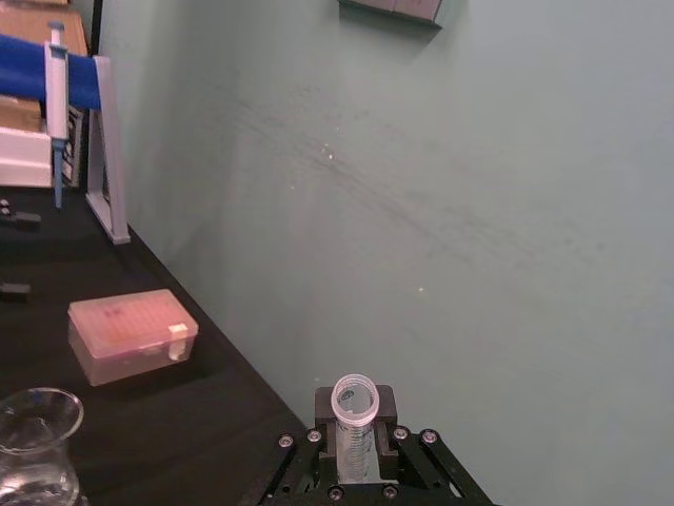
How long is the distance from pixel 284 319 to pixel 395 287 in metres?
0.346

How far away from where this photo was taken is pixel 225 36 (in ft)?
3.449

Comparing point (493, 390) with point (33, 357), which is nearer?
point (33, 357)

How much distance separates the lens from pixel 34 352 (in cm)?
45.0

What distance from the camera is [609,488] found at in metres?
0.601

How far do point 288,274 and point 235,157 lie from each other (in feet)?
1.127

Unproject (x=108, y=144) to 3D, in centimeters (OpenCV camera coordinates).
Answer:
(-34.2, -16.5, 62.2)

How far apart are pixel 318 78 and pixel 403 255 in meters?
0.417

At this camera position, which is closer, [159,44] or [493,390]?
[493,390]

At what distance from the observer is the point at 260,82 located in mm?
988

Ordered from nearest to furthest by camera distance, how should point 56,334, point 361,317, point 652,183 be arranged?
point 56,334 → point 652,183 → point 361,317

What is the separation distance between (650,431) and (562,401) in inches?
4.24

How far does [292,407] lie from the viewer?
1.060m

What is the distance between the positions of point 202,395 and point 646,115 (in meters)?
0.651

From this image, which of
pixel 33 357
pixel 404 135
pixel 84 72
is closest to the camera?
pixel 33 357

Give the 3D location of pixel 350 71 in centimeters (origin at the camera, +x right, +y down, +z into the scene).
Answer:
(2.9, -36.3, 82.1)

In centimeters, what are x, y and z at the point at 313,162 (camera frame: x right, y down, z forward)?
(-4.8, -20.0, 91.0)

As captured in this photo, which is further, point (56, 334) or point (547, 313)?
point (547, 313)

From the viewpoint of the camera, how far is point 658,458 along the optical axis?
55.6 centimetres

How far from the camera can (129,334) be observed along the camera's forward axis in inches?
17.56

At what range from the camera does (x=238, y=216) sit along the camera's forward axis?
1100mm

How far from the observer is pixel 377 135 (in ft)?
2.614

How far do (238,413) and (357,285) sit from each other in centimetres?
44.1
